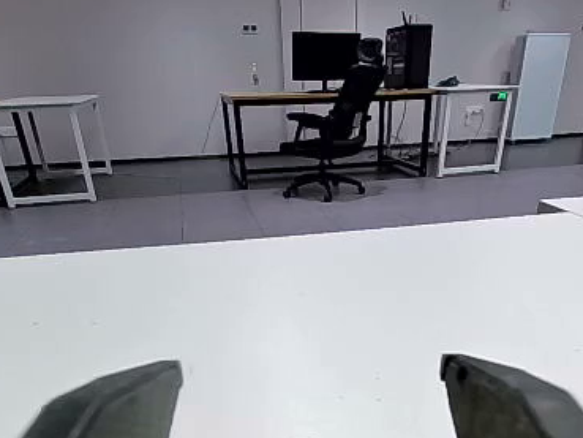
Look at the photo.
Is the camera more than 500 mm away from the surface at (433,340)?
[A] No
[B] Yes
A
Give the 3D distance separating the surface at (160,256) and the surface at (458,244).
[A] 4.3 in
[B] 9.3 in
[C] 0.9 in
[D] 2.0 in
B
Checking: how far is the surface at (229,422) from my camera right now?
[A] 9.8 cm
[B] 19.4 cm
B
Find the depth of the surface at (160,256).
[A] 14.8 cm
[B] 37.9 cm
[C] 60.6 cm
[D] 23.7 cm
B
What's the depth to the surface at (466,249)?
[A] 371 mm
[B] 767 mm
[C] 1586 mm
A
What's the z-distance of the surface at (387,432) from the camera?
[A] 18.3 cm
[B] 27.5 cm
A
